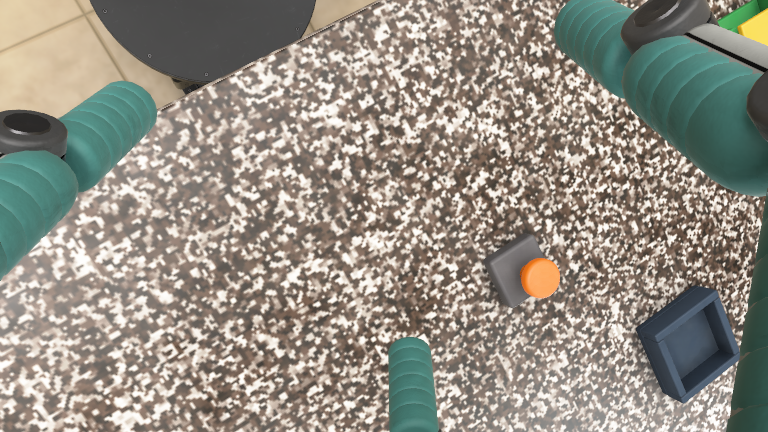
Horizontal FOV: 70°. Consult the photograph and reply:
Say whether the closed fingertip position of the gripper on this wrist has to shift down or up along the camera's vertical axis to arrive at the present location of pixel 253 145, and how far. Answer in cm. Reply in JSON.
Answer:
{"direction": "up", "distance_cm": 4.8}

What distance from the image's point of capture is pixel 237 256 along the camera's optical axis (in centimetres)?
45.4

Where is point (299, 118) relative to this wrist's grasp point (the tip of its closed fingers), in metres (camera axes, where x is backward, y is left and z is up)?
(-0.292, 0.068, 0.071)

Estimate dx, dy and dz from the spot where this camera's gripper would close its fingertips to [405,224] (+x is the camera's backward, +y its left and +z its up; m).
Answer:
(-0.330, -0.023, -0.018)

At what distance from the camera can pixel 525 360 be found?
0.55 meters

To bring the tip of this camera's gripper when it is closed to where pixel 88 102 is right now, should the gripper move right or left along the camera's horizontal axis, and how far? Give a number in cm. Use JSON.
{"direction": "left", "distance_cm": 6.9}

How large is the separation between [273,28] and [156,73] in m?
0.35

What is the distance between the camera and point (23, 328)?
41.2 cm

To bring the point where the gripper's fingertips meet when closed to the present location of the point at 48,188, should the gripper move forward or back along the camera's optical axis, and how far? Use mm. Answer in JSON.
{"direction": "back", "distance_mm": 61}

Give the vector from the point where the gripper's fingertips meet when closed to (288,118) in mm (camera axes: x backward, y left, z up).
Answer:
(-289, 76, 71)

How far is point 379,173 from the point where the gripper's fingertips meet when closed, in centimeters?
31.9

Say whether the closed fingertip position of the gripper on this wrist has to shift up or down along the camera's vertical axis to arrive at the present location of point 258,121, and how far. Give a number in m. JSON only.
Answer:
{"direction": "up", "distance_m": 0.067}

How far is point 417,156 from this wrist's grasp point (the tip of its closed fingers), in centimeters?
33.1

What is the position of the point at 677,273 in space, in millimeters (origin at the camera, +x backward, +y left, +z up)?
(-597, -321, -63)

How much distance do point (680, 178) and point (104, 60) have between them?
3.880 feet

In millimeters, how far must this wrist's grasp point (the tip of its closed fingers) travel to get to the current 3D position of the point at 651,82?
90

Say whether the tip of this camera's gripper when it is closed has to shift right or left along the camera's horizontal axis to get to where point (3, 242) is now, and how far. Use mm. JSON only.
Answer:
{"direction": "left", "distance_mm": 62}

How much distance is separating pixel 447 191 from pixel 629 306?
247 mm

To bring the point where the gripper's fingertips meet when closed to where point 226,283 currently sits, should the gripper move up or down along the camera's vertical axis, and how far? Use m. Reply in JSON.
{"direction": "down", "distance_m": 0.067}

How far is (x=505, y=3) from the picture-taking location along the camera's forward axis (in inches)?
19.88
